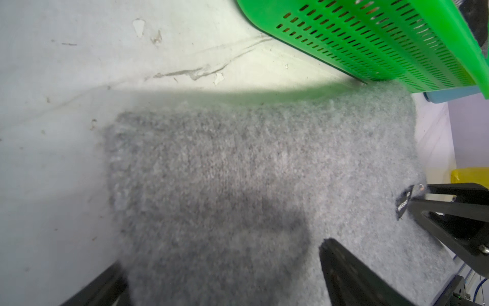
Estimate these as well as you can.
> how far is the green basket at column 408, row 40 off the gripper centerline, left or right? [cm] A rough figure will do. Answer in JSON. Count right as positive.
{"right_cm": 13}
> What's the approach-axis offset to the green basket at column 408, row 40 from the fingertips? [cm] A rough figure will do. Answer in JSON.
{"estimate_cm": 9}
